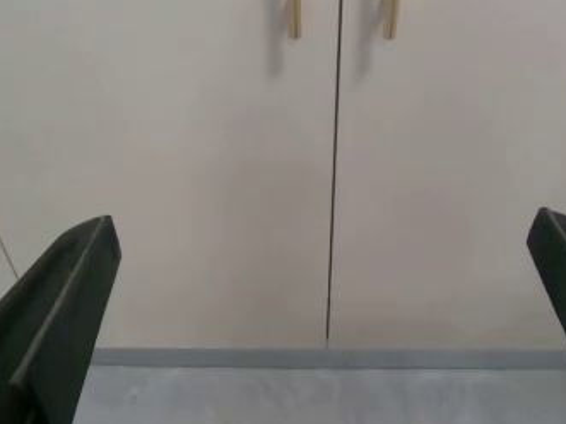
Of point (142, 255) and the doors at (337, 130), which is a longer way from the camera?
point (142, 255)

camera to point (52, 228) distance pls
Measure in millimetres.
655

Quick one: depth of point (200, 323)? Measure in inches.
30

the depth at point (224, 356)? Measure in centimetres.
86

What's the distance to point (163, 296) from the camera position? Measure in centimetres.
72

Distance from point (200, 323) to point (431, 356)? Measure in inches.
14

